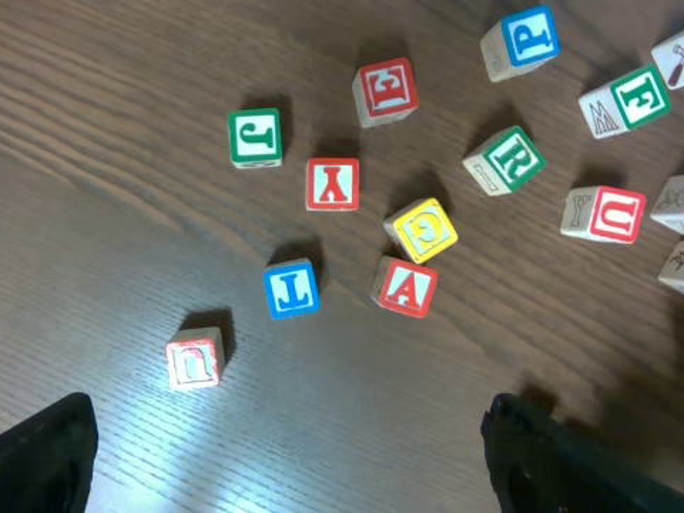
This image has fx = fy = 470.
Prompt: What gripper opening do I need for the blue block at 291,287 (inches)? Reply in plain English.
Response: 1.1 inches, roughly.

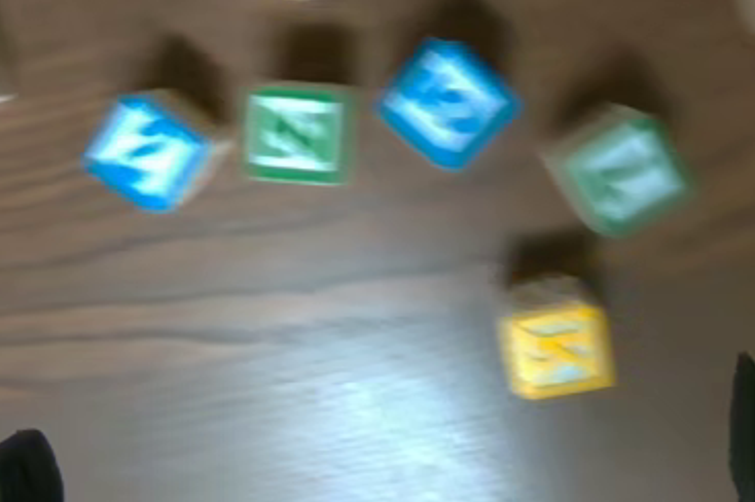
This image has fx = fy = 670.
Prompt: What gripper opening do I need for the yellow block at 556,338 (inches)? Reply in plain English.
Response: 1.4 inches, roughly.

